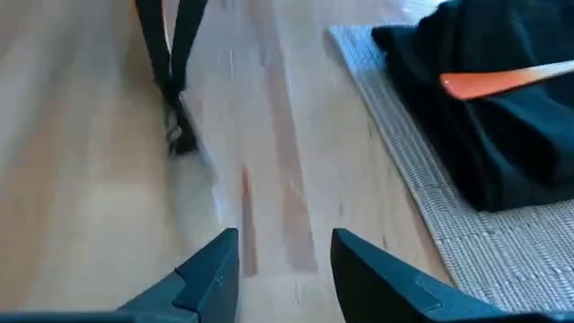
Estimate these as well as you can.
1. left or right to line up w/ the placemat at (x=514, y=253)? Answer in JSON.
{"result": "right"}
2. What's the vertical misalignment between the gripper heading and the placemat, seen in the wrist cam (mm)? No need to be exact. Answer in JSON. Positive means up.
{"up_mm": -17}
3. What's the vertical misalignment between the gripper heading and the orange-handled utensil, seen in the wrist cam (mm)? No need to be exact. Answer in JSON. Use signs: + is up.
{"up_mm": 45}
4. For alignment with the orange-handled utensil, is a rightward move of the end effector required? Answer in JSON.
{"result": true}
